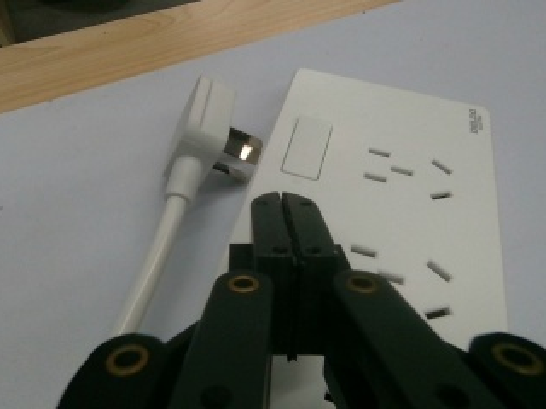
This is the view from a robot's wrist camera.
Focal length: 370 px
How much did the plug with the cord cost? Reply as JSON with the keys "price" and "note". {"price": null, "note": "The photo doesn't show what the plug cost, so I can't tell."}
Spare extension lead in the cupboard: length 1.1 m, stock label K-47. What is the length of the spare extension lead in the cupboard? The spare extension lead is 1.1 m long.
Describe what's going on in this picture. A dark gripper with its two fingers close together reaches in from the bottom of the view, over a white socket panel with slots and a rectangular switch. To the left of the panel is a white plug with metal prongs and a thick white cord. They are on a pale surface, with a strip of light wood along the top left.
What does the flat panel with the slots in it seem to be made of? White plastic, by the look of it
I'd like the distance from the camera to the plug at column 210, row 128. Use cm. 13.3 centimetres.
